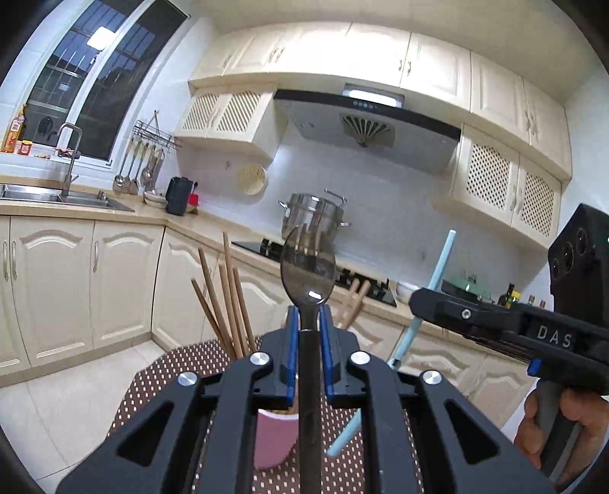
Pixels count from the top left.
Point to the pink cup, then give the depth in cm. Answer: 275,437, 17.3 cm
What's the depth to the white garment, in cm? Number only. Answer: Not in this picture
